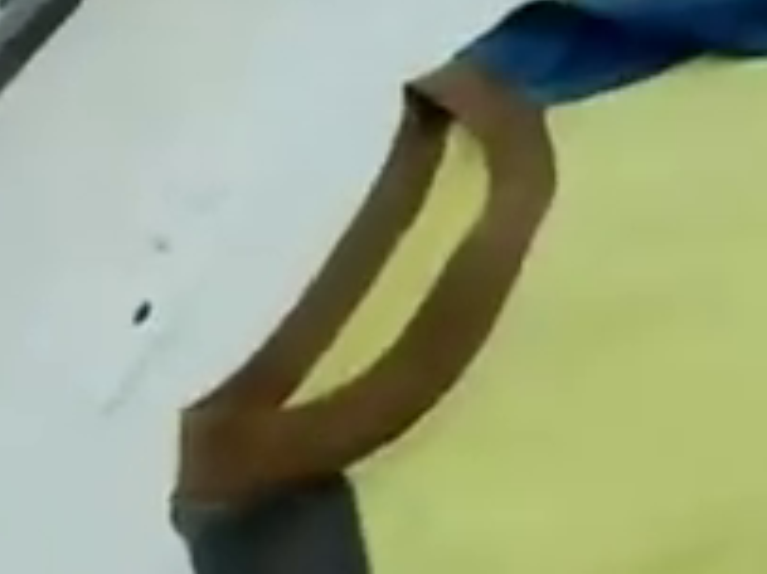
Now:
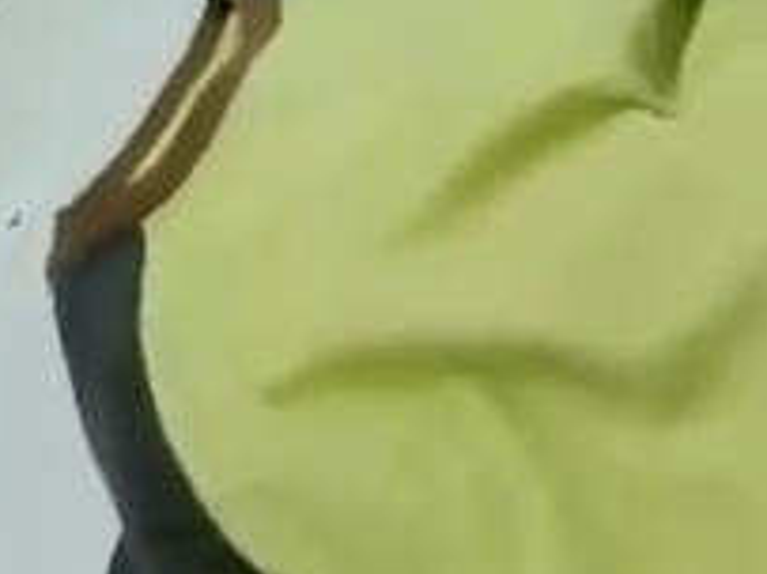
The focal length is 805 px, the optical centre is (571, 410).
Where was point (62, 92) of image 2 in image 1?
[213, 135]
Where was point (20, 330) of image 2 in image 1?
[124, 514]
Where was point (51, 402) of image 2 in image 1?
out of view
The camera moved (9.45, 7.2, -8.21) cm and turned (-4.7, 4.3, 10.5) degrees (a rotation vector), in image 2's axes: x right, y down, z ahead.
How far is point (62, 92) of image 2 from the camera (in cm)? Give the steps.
Match in image 1: (213, 135)
Lens distortion: too large to triangulate
Estimated depth ~ 36.7 cm
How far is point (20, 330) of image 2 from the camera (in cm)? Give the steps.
Match in image 1: (124, 514)
Lens distortion: too large to triangulate
Estimated depth ~ 28.1 cm
